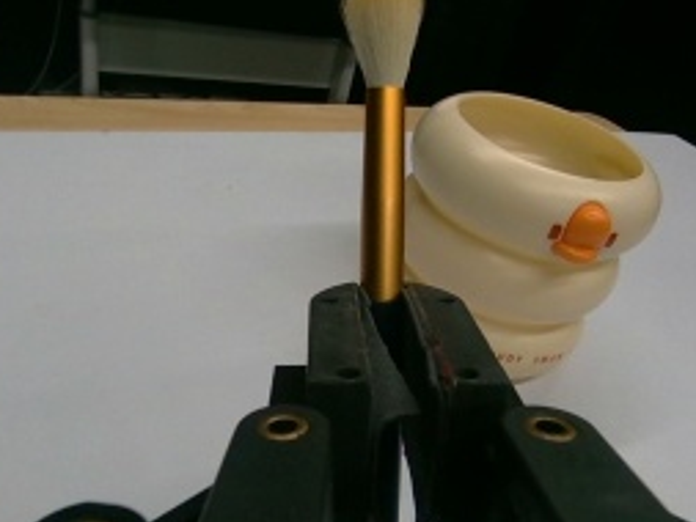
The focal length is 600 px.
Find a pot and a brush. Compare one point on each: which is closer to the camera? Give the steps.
Pot: at (529, 226), depth ~ 21.2 cm
Brush: at (381, 185), depth ~ 10.6 cm
Depths: 10.6 < 21.2
Answer: brush
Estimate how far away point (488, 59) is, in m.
1.93
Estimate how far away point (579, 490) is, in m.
0.06
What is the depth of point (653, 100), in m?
1.32
